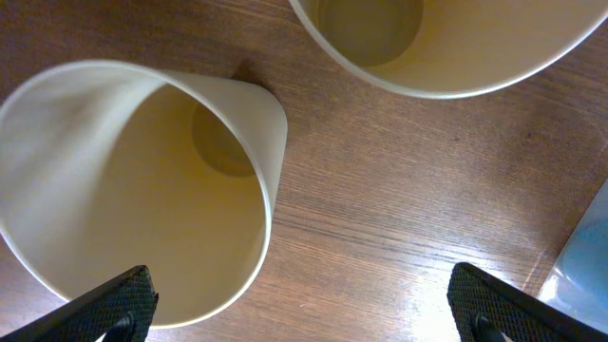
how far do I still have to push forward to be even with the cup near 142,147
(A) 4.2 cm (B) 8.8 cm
B
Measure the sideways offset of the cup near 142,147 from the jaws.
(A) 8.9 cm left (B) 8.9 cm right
A
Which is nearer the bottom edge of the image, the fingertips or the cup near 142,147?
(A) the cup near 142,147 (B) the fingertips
B
